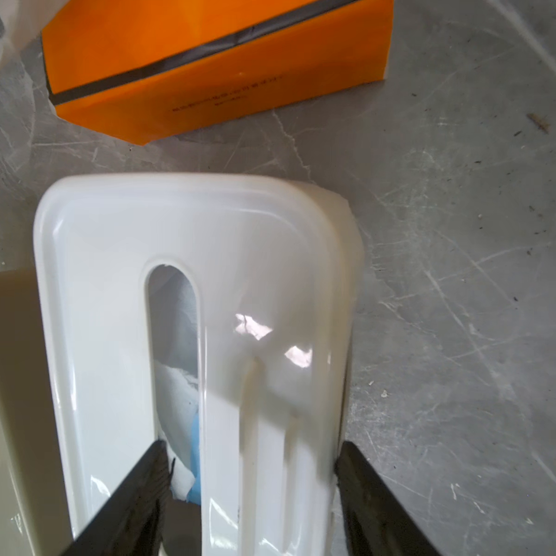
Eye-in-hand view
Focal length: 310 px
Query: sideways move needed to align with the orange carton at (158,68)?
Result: 4.1 centimeters left
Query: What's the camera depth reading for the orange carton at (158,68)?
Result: ~14.0 centimeters
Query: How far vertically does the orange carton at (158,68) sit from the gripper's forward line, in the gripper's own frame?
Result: 10.4 centimeters up
